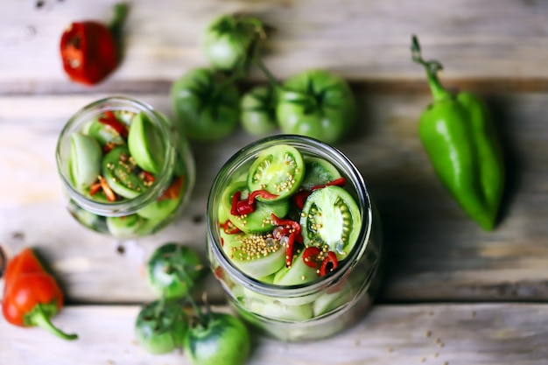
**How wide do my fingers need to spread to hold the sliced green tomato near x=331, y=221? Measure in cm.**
~3.3 cm

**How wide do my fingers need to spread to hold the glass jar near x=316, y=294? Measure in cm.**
~9.8 cm

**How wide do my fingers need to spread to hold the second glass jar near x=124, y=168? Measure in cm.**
~8.8 cm

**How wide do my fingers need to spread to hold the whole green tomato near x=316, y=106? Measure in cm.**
~5.3 cm

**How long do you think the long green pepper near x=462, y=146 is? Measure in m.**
~0.140 m

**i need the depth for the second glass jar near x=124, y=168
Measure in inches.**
~24.0 in

